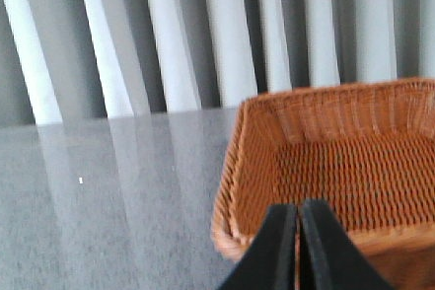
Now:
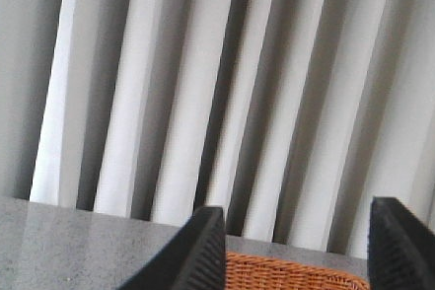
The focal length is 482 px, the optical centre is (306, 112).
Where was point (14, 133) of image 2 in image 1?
[71, 60]
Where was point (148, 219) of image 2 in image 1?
[220, 109]
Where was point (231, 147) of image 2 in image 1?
[273, 13]
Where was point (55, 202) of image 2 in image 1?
[131, 112]
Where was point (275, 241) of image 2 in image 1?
hidden
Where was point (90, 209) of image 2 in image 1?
[164, 113]
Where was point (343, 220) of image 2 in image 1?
[407, 57]
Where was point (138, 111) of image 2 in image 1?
[173, 3]
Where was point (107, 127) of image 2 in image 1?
[151, 32]
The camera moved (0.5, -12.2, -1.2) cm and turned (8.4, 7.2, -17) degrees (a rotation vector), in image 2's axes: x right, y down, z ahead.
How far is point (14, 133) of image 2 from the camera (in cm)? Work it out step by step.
Match in image 1: (71, 60)
Lens distortion: small
With the camera's turn undone = (71, 60) rotated by (-8.4, -7.2, 17) degrees = (13, 50)
Shift in y = 50 - 133 = -83 px
Pixels from centre = 50 - 112 = -62 px
Depth = (focal length × move down - pixels from centre × move ahead) / shift = (482 × (-12.2) - (-62) × (-1.2)) / (-83) = (-5880.4 - 74.4) / (-83) = -5954.8 / (-83) = 71.7 cm
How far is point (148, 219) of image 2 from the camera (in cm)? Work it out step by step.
Match in image 1: (220, 109)
Lens distortion: small
With the camera's turn undone = (220, 109) rotated by (-8.4, -7.2, 17) degrees = (150, 145)
Shift in y = 145 - 219 = -74 px
Pixels from centre = 145 - 112 = 33 px
Depth = (focal length × move down - pixels from centre × move ahead) / shift = (482 × (-12.2) - 33 × (-1.2)) / (-74) = (-5880.4 - (-39.6)) / (-74) = -5840.8 / (-74) = 78.9 cm
